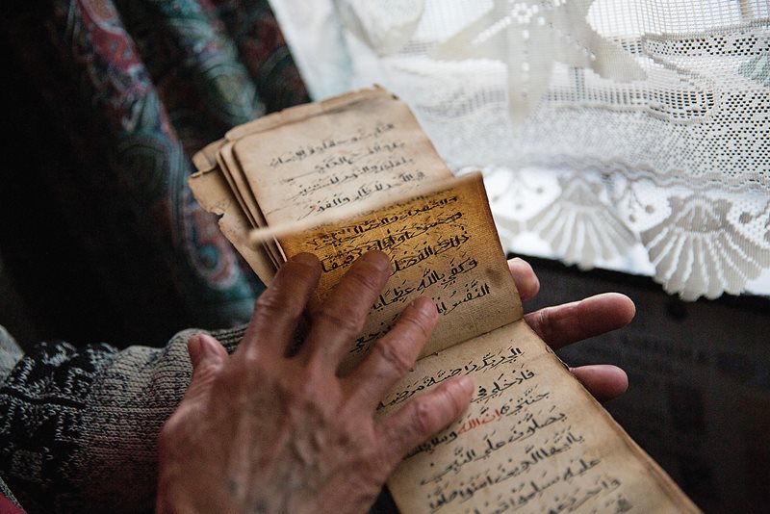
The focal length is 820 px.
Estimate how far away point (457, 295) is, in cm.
40.6
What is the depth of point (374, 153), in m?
0.437
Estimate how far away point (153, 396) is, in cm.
44.8
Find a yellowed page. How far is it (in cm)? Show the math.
Position in the image: (424, 262)
Edges: (280, 243), (509, 273)
Size in the image = √((509 - 280)² + (273 - 243)²) = 231 px
Real size ≈ 11.5 cm
Depth = focal length × real size / size in the image = 820 × 11.5 / 231 = 40.8 cm
